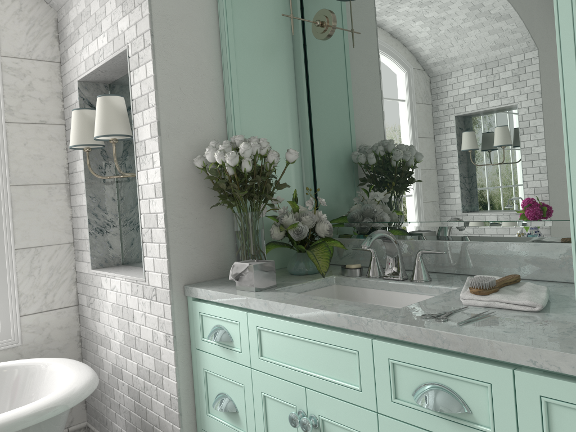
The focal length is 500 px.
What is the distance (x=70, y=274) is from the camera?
3.05 meters

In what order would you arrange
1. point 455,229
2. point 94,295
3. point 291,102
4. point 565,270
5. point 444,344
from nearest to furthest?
point 444,344
point 565,270
point 455,229
point 291,102
point 94,295

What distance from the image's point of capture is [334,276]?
86.0 inches

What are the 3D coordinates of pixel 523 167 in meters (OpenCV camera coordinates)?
(0.84, -0.10, 1.78)

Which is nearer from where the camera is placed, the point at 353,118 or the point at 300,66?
the point at 353,118

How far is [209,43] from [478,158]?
1323mm

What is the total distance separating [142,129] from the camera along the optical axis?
228cm

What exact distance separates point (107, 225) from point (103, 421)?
1.12 m

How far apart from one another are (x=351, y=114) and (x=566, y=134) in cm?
120

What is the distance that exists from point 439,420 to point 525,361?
306 millimetres

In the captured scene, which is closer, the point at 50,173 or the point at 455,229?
the point at 455,229

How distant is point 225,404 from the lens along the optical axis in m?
1.98

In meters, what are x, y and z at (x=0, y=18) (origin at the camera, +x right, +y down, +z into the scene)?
(-1.66, -1.02, 2.87)

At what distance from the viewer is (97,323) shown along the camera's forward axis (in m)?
2.85

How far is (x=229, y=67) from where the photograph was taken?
236 cm

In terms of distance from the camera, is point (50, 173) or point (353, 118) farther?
point (50, 173)

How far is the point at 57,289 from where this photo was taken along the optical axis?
9.83ft

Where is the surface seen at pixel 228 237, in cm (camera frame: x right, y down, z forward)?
(-28, 20, 238)

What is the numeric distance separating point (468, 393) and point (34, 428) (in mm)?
1686

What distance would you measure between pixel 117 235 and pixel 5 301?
701 millimetres

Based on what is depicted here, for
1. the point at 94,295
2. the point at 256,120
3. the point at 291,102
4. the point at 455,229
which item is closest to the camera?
the point at 455,229

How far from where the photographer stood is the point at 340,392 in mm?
1523

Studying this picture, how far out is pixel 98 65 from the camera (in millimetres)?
2608
